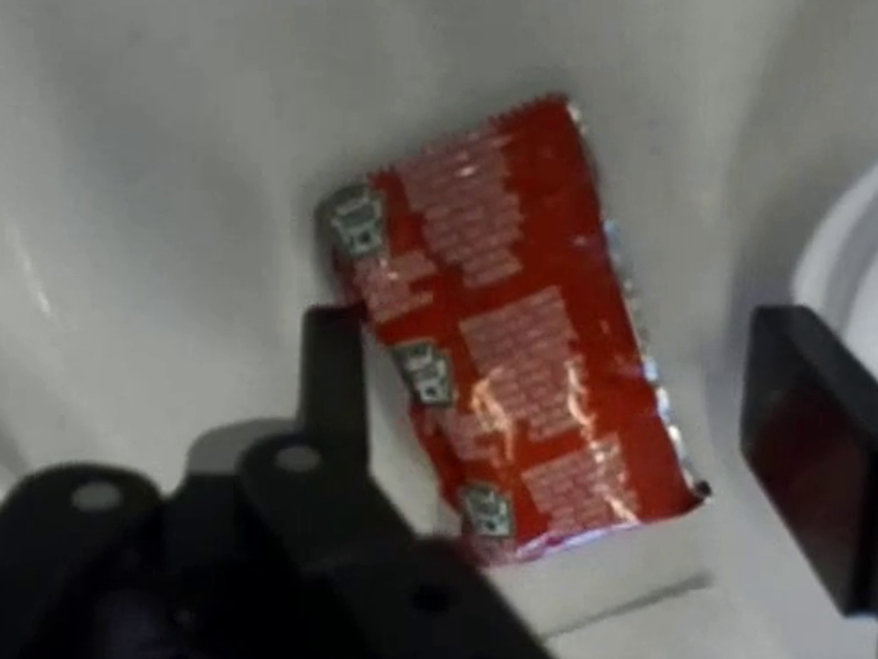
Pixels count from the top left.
Say the depth of the red packet at (524, 330). Answer in cm.
It's about 16.7 cm away.
Looking at the red packet at (524, 330), how wide is it (cm)?
Approximately 3.1 cm.
